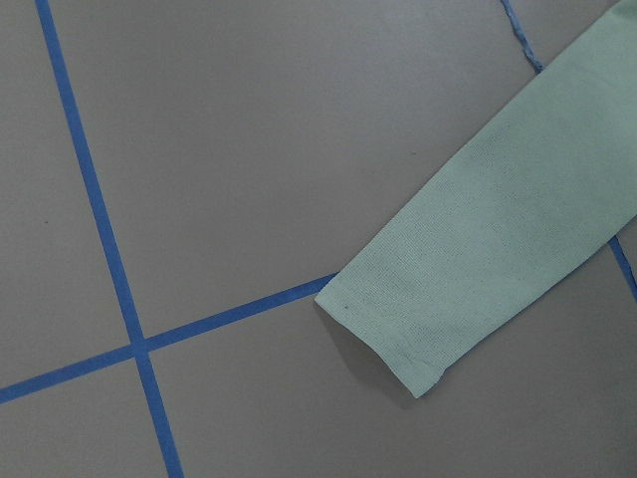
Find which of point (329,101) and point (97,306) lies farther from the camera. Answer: point (329,101)
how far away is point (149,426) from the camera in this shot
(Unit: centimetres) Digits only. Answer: 33.1
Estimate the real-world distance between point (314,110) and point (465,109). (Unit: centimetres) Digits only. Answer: 13.5
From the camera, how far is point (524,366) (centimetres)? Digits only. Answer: 37.1
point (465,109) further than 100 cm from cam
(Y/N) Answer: N
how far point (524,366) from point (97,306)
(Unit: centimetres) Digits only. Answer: 33.4
